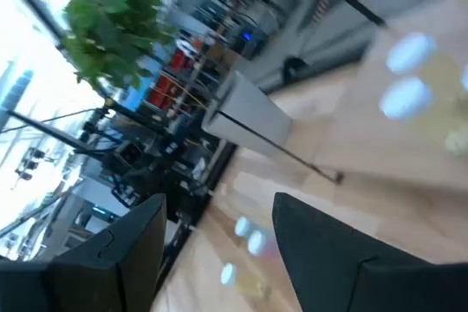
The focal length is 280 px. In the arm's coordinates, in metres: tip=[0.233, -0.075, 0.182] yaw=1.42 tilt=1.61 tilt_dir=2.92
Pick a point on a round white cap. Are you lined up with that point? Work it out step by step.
Round white cap: at (407, 99)
Spot straight below the gripper: right of the picture
Offset right in the picture ≈ 0.090 m (measured in the arm's xy plane; from this camera angle, the point appears left of the landing spot)
Offset up in the picture ≈ 0.075 m
Picture right, in the arm's axes = (cos(yaw), sin(yaw)) = (cos(1.42), sin(1.42)) = (0.150, 0.989)
Picture up, in the arm's axes = (-sin(yaw), cos(yaw)) = (-0.989, 0.150)
Move = offset right * picture right + offset up * picture up = 0.090 * (0.150, 0.989) + 0.075 * (-0.989, 0.150) = (-0.061, 0.100) m
New position = tip + move = (0.233, -0.075) + (-0.061, 0.100) = (0.172, 0.025) m
Length of the move = sqrt((-0.061)^2 + 0.100^2) = 0.117 m
Lined up (within 0.02 m)? 0.117 >= 0.02, so no
